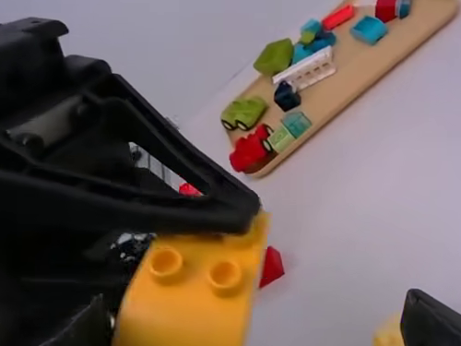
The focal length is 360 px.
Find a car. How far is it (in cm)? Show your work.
Position in the image: (243, 113)
Opposite edges: (227, 129), (259, 97)
Span in pixels = √((259 - 227)² + (129 - 97)²) = 45 px
Actual span ≈ 8.4 cm
Depth = focal length · actual span / span in pixels = 360 · 8.4 / 45 = 67.2 cm
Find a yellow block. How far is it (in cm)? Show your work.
Position in the image: (183, 316)
Opposite edges: (130, 285), (250, 311)
Span in pixels = √((250 - 130)² + (311 - 285)²) = 123 px
Actual span ≈ 3.2 cm
Depth = focal length · actual span / span in pixels = 360 · 3.2 / 123 = 9.4 cm
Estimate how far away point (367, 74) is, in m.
0.514
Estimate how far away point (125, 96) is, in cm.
12.9
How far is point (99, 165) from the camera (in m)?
0.131
